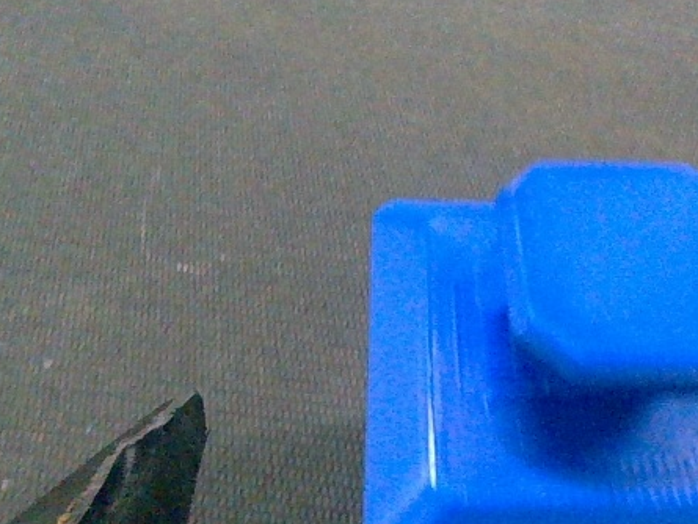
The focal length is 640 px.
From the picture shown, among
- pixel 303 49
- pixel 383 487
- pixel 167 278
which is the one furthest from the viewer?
pixel 303 49

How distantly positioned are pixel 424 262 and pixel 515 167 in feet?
0.41

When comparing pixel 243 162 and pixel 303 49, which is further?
pixel 303 49

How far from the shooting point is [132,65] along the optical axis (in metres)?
0.23

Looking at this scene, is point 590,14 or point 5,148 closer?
point 5,148

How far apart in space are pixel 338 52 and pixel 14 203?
0.12 meters

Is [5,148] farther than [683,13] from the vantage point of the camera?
No

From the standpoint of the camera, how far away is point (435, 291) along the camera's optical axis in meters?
0.07

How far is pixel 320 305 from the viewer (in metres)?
0.16

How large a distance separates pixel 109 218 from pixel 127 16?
0.11 metres

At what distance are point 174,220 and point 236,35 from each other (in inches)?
3.72

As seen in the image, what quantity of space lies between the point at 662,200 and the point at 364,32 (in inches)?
7.76

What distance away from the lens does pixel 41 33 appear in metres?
0.24

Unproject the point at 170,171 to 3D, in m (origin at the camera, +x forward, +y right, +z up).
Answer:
(0.191, -0.051, 0.026)

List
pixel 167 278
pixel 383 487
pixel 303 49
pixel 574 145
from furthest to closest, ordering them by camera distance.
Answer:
pixel 303 49 → pixel 574 145 → pixel 167 278 → pixel 383 487

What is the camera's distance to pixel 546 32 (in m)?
0.24

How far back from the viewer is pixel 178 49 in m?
0.23

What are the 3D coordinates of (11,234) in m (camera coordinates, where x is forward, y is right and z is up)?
(0.177, -0.089, 0.007)

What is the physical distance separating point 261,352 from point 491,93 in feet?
0.40

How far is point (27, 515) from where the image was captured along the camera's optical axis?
0.247 ft

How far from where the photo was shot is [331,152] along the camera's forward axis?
0.19 metres

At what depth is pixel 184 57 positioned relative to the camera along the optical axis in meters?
0.23

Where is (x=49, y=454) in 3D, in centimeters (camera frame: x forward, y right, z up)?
(13.6, -6.2, -4.0)
